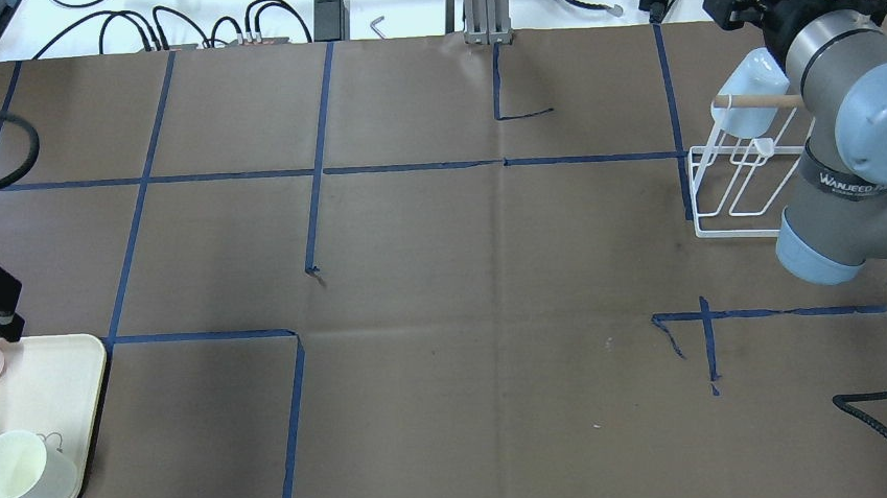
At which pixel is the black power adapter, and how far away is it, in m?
(331, 18), 1.202 m
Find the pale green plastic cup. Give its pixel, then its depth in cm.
(17, 468), 80.7 cm
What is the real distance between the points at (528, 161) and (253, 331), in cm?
42.2
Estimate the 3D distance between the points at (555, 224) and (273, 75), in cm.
48.7
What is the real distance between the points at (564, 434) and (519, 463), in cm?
6.1
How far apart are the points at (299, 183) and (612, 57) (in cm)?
48.0
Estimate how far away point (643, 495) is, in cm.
79.2
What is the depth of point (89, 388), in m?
0.88
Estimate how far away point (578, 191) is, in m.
0.95
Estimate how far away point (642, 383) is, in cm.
84.6
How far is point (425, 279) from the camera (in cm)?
91.5
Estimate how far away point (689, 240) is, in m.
0.91
